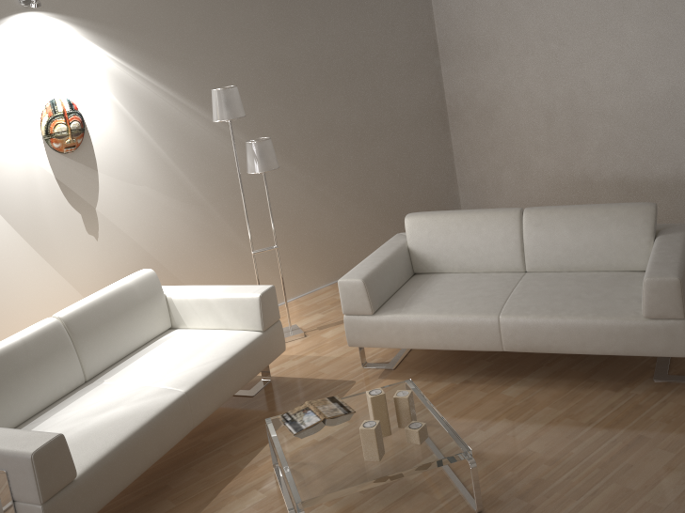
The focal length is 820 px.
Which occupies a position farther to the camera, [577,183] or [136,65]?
[577,183]

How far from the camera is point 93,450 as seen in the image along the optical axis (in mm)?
3558

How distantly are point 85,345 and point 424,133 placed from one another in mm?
3564

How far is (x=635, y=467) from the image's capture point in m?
3.48

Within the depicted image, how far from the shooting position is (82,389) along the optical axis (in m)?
4.17

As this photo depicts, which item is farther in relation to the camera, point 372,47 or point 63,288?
point 372,47

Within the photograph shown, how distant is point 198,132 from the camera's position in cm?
553

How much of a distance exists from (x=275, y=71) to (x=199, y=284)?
5.21 feet

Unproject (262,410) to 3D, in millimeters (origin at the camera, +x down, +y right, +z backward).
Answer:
(796, -422, -4560)

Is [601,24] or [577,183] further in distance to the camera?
[577,183]

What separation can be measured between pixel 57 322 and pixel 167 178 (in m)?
1.52

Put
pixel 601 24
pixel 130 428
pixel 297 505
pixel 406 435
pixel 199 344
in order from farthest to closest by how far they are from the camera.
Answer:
pixel 601 24 > pixel 199 344 > pixel 130 428 > pixel 406 435 > pixel 297 505

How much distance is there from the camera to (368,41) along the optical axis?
635 centimetres

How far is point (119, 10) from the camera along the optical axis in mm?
5065

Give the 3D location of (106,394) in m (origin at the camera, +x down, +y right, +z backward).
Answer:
(0.63, -1.10, -4.06)

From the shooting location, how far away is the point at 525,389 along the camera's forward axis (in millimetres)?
4271

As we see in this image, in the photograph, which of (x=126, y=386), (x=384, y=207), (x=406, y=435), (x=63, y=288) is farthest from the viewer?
(x=384, y=207)

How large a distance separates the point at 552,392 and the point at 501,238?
952 mm

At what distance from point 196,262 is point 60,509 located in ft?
8.24

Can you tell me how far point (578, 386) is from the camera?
421 centimetres

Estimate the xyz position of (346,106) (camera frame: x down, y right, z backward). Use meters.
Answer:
(-1.16, 0.03, -6.30)

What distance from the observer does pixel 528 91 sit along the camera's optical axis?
20.5 ft

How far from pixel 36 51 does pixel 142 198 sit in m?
1.13
